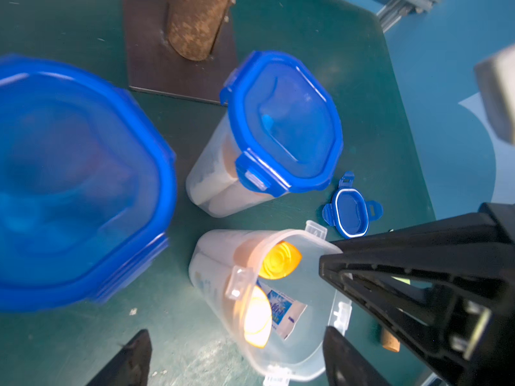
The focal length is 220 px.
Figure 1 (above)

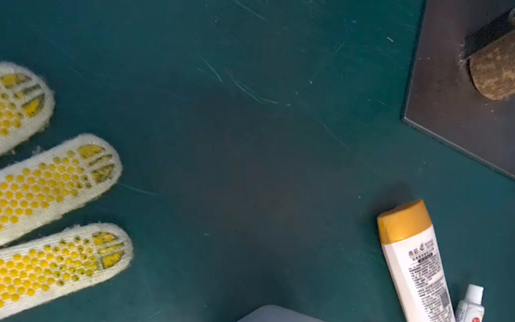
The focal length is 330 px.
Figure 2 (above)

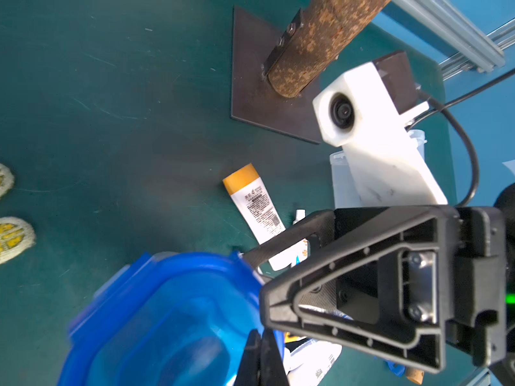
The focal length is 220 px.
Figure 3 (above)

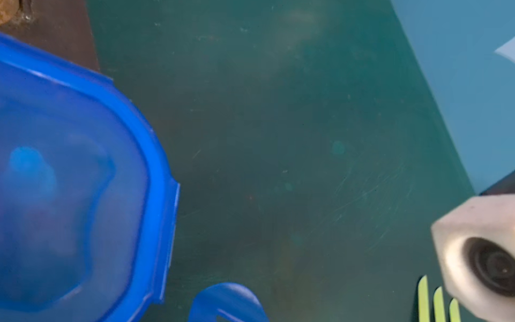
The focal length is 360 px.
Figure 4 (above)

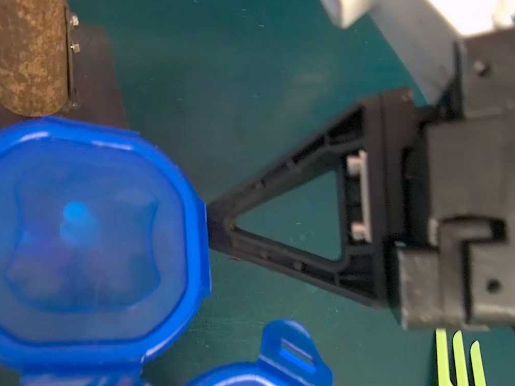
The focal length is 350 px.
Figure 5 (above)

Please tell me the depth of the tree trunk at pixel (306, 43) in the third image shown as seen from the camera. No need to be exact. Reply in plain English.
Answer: The range from the camera to the tree trunk at pixel (306, 43) in the third image shown is 9 inches.
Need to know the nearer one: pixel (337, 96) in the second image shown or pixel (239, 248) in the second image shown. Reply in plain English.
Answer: Of the two, pixel (337, 96) in the second image shown and pixel (239, 248) in the second image shown, the one nearest the camera is pixel (239, 248) in the second image shown.
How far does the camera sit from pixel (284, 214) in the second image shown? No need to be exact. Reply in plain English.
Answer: Measured from the camera, pixel (284, 214) in the second image shown is 8 inches away.
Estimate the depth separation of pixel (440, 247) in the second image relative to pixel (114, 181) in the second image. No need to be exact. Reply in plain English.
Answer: The extra depth of pixel (440, 247) in the second image over pixel (114, 181) in the second image is 3 inches.
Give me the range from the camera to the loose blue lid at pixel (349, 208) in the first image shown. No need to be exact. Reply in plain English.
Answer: Seen from the camera, the loose blue lid at pixel (349, 208) in the first image shown lies at a depth of 15 inches.
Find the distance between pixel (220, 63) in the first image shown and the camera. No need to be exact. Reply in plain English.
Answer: Measured from the camera, pixel (220, 63) in the first image shown is 12 inches away.
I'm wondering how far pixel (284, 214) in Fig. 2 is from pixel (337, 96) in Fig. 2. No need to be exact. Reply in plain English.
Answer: The direct distance between pixel (337, 96) in Fig. 2 and pixel (284, 214) in Fig. 2 works out to 3 inches.
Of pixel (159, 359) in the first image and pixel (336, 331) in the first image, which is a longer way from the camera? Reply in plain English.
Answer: Measured from the camera, the farther of pixel (159, 359) in the first image and pixel (336, 331) in the first image is pixel (159, 359) in the first image.
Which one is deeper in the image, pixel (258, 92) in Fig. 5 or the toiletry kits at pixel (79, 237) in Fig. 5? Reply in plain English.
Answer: Of the toiletry kits at pixel (79, 237) in Fig. 5 and pixel (258, 92) in Fig. 5, the one with the larger depth is pixel (258, 92) in Fig. 5.
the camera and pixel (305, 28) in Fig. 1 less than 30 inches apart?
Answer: Yep
